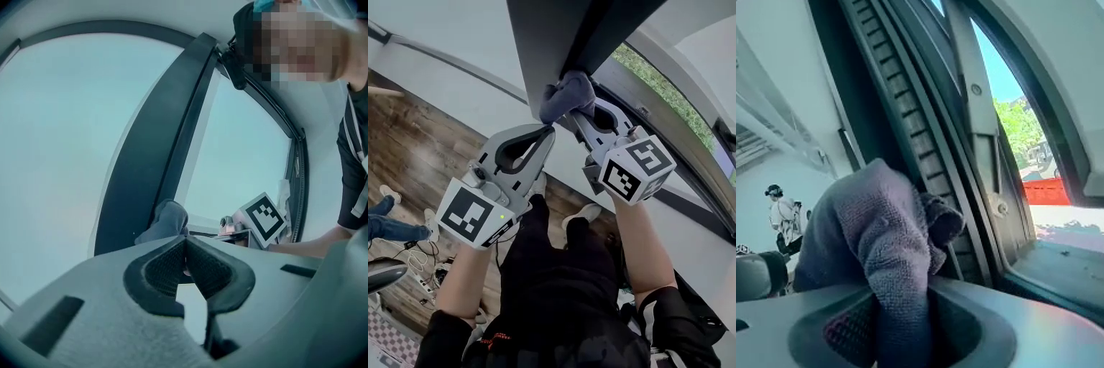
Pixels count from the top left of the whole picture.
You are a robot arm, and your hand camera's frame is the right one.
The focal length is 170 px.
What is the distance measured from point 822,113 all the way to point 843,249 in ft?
4.77

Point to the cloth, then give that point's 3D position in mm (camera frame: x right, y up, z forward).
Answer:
(873, 237), at (-24, -28, 85)

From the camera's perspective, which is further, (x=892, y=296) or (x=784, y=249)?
(x=784, y=249)

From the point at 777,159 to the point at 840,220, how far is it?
13.565 feet

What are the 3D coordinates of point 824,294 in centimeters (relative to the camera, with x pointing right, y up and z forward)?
(-4.4, -5.1, 6.4)

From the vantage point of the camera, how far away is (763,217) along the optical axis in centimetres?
281.5

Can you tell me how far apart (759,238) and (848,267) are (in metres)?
4.44

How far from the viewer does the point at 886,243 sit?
0.266 feet

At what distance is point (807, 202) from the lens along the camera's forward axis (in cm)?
297.7

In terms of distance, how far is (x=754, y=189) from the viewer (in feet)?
9.24

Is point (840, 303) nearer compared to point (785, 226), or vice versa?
point (840, 303)

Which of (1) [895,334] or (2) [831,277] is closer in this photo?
(1) [895,334]

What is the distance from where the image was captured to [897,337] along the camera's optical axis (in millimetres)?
72

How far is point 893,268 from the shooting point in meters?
0.08

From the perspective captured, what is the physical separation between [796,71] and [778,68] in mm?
102

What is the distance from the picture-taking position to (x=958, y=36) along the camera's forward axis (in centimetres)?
14.5

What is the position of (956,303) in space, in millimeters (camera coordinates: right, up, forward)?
(17, -53, 66)

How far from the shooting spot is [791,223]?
2899mm
